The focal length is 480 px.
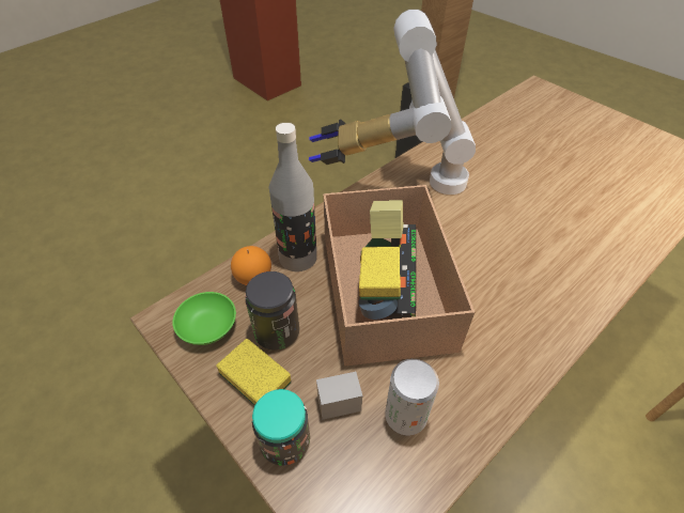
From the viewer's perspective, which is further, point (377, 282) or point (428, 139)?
point (428, 139)

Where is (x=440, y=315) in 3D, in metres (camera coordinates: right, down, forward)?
(0.150, 0.090, 0.723)

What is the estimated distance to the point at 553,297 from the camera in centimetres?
89.5

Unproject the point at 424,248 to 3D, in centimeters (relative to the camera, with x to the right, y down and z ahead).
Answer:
(16.7, -1.6, 96.4)

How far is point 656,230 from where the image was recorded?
1013mm

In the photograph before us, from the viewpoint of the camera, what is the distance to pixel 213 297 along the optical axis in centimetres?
86.7

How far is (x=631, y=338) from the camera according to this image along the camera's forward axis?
171.3cm

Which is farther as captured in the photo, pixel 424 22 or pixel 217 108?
pixel 217 108

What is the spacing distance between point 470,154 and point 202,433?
3.748ft

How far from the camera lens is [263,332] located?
0.777 metres

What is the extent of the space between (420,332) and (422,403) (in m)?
0.139

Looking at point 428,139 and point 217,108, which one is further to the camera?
point 217,108

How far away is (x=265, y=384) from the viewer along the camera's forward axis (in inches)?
29.40

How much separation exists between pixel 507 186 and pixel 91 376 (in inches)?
56.69

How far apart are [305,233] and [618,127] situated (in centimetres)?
94.2

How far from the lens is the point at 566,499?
4.463 ft

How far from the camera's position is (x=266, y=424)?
634 mm

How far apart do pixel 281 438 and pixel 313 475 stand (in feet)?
0.347

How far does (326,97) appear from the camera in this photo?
277.3 centimetres

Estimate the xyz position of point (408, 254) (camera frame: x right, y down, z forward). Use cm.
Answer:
(12.1, -0.3, 86.4)

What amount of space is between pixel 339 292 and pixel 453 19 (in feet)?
5.011

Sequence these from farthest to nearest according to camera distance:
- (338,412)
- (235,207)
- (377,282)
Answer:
(235,207), (377,282), (338,412)

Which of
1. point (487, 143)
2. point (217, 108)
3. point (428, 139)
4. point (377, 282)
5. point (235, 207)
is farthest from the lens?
point (217, 108)
